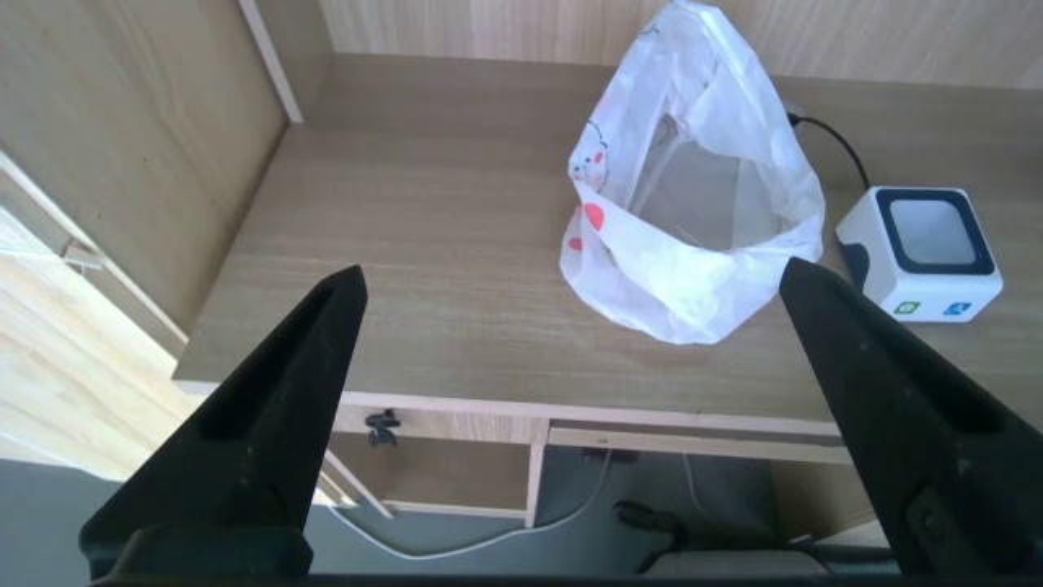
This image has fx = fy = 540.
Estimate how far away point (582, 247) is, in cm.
47.3
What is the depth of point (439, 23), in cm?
65.3
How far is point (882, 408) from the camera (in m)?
0.089
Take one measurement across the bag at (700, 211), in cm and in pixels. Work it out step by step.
Actual span ≈ 23.2 cm
Edges: (602, 99), (773, 294)
Span in the image = sqrt((773 - 602)^2 + (294 - 99)^2) = 259 px
